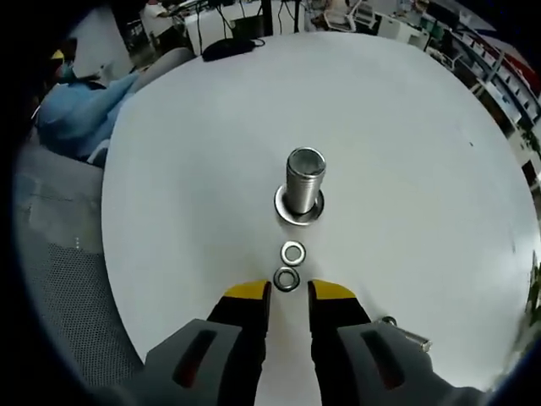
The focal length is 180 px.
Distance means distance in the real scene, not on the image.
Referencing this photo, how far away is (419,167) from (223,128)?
222 millimetres

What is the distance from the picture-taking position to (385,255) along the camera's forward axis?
12.4cm

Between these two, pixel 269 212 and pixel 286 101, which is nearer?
pixel 269 212

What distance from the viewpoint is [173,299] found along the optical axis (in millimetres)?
113

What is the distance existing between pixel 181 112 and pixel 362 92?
0.826 feet

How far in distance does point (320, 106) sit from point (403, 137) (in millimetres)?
107

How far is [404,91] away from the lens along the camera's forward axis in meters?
0.21

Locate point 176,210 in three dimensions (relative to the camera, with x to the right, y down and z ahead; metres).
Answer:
(-0.097, 0.006, 0.141)

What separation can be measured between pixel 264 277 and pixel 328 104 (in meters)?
0.20

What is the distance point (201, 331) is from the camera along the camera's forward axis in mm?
51

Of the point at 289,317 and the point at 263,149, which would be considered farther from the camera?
the point at 263,149

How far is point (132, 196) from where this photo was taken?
0.486 feet

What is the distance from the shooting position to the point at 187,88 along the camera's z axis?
0.714 feet

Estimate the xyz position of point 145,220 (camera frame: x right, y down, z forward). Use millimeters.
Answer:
(-136, 17, 138)

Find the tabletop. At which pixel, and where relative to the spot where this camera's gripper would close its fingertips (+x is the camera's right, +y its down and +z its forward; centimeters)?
[203, 169], offset (-8.7, -8.7, 2.8)

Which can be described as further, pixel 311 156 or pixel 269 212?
pixel 269 212

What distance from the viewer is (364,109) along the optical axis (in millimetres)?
185

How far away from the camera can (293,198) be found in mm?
105
